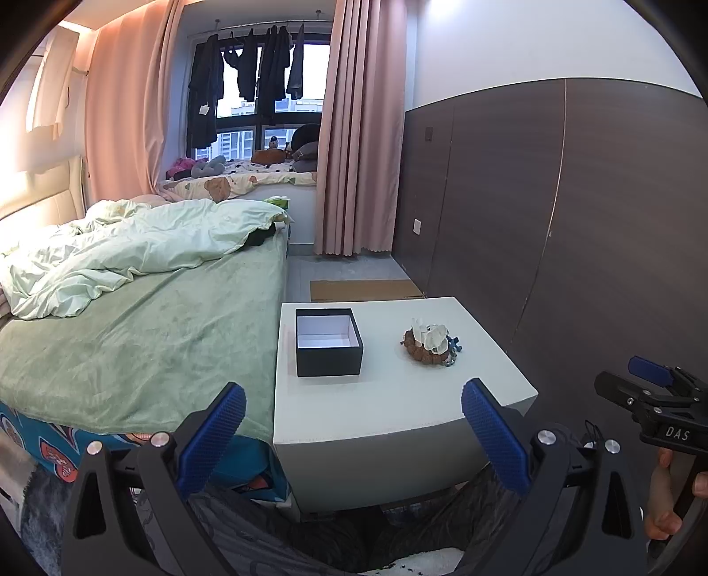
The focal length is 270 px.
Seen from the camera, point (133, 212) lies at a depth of 107.8 centimeters.
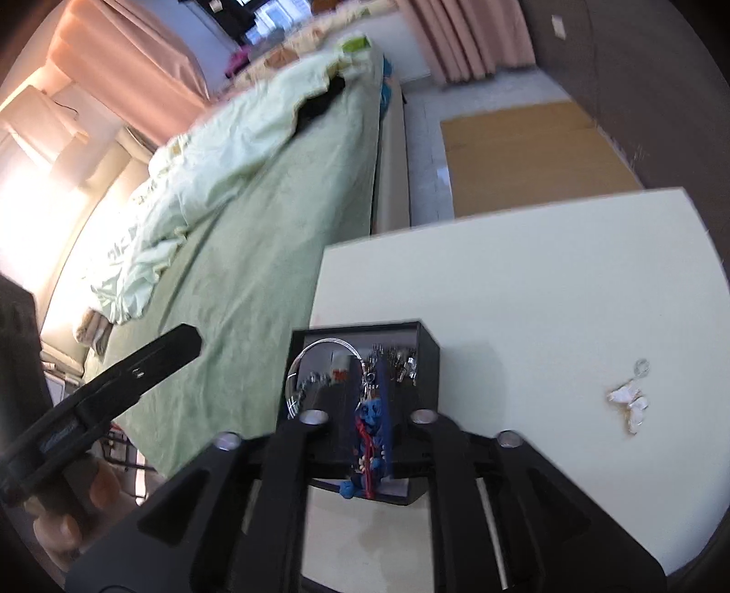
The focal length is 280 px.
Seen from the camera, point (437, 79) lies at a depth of 117.2 centimeters.
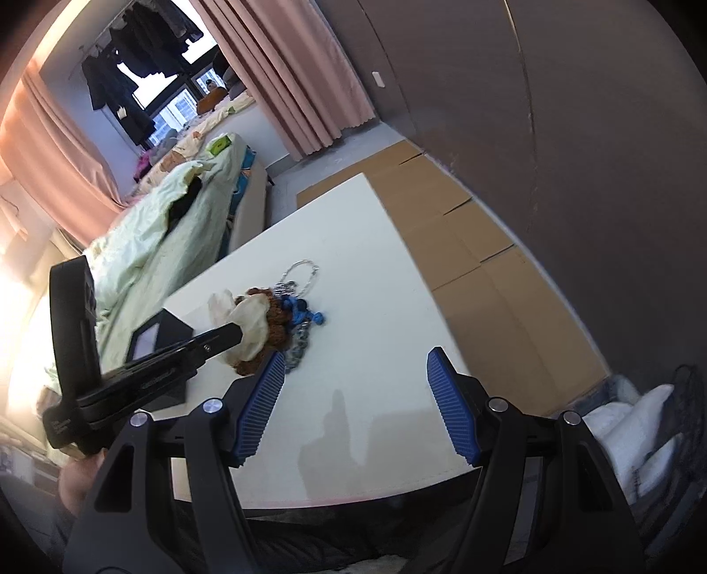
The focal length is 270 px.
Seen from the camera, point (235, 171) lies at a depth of 112.2 centimeters.
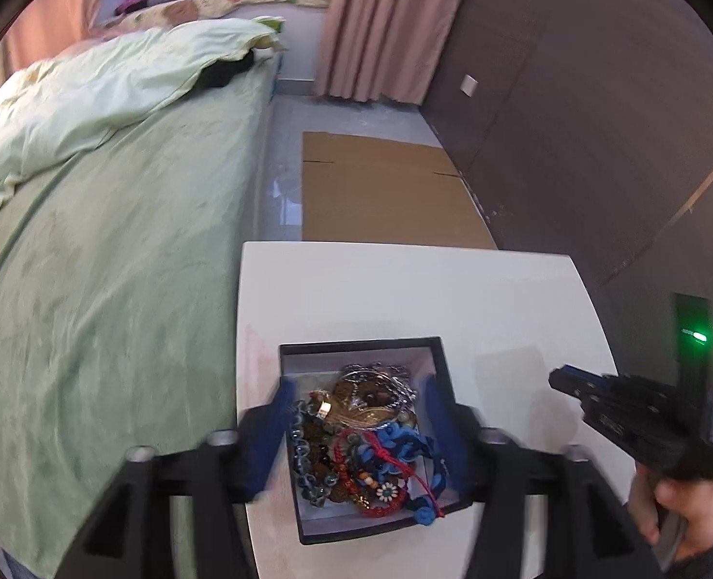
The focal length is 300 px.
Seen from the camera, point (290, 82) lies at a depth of 131.8 centimeters.
